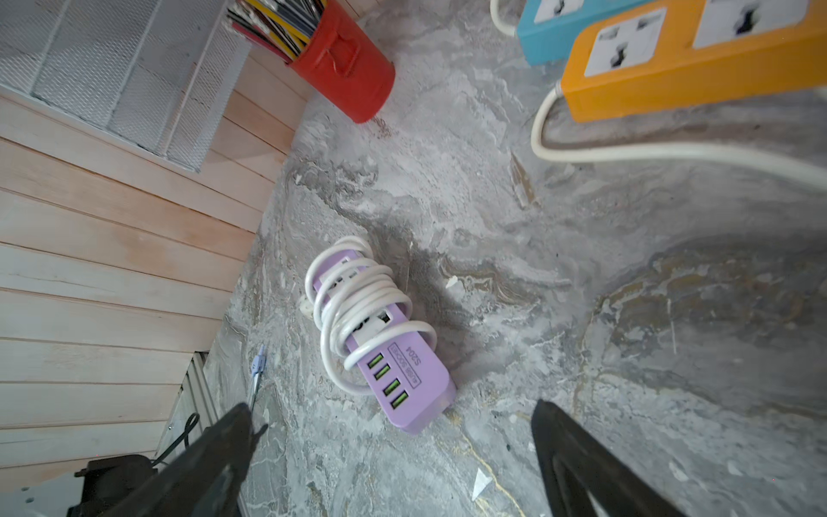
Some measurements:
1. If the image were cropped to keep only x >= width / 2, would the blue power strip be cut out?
no
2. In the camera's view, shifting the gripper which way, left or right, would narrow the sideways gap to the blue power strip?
right
